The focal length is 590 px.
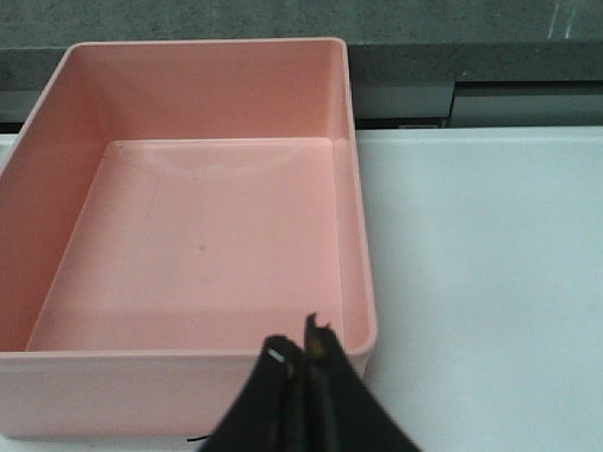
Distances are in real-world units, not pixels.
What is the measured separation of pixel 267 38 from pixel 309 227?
6.67 inches

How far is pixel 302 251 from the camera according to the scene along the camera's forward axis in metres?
0.469

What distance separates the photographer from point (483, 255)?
46.6 centimetres

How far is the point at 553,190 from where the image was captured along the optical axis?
519mm

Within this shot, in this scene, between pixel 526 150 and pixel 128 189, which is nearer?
pixel 128 189

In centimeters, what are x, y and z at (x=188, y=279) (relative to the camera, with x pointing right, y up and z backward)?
(-8.6, -4.1, -44.9)

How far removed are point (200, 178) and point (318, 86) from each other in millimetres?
137

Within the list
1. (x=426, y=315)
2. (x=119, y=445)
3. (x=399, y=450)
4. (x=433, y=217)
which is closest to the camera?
(x=399, y=450)

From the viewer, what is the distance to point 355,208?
356 mm

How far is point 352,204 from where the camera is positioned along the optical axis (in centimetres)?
37.9

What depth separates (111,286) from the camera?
444 millimetres

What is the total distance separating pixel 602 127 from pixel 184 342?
45.0cm

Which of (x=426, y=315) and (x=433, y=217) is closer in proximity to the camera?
(x=426, y=315)

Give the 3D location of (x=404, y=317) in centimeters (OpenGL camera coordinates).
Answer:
(7.4, -6.6, -42.4)

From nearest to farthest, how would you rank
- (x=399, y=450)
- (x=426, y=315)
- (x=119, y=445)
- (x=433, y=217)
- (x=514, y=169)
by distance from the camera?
(x=399, y=450) < (x=119, y=445) < (x=426, y=315) < (x=433, y=217) < (x=514, y=169)

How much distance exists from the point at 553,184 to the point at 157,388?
1.268ft

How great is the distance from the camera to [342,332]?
16.37 inches

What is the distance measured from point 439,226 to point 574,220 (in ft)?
0.368

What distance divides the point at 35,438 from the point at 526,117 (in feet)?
1.662

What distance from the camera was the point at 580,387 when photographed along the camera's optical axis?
38.5 cm

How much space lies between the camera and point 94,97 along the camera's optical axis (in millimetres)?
536

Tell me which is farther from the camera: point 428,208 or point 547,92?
point 547,92

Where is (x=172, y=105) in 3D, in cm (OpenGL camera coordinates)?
(-12.1, 11.3, -54.7)
